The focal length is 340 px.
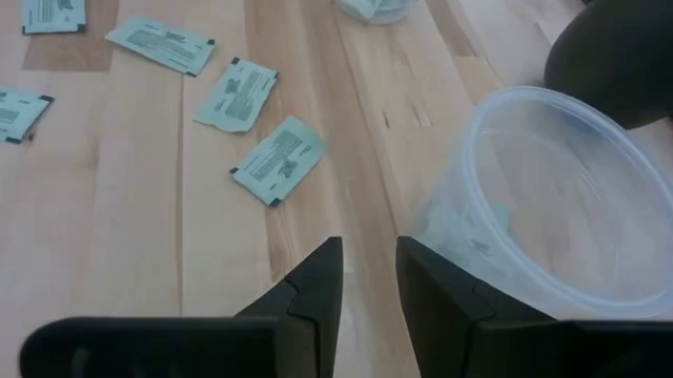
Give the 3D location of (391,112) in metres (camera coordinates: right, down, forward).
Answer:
(0.040, -0.059, 0.256)

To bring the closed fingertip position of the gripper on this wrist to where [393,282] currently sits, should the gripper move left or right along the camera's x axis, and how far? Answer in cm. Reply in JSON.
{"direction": "right", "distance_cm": 2.1}

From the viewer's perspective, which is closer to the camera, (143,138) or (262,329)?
(262,329)

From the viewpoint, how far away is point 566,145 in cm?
18.2

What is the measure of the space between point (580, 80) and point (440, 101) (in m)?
0.108

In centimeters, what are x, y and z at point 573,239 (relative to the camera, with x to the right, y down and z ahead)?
(16.6, 3.4, 23.9)

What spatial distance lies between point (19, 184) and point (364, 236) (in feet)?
0.607

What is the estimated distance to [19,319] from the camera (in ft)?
0.489

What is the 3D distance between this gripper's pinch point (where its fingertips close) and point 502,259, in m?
0.053

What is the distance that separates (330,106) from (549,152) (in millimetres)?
141

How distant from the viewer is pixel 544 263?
0.224 metres

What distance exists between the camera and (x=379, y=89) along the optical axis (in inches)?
10.41

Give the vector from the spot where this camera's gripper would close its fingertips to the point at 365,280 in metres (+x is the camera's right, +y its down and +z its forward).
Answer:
(0.005, 0.031, 0.083)

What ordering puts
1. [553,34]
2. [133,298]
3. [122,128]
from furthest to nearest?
[553,34] > [122,128] > [133,298]

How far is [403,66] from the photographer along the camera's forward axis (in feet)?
0.929

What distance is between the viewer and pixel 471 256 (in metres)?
0.144

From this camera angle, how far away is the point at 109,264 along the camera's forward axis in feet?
0.548

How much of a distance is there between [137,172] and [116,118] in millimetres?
41

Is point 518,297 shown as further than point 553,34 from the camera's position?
No

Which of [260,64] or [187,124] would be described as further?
[260,64]

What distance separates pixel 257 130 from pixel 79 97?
0.107 meters

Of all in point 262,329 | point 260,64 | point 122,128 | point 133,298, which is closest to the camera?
point 262,329

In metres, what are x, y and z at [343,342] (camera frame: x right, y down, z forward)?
(0.003, 0.077, 0.174)

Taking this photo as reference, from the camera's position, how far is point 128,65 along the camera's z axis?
22.3 cm

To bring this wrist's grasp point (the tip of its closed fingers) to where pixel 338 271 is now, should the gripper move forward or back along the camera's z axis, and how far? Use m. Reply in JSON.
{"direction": "back", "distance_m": 0.027}

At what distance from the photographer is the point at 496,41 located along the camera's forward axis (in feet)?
1.088

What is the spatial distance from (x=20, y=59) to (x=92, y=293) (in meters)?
0.158
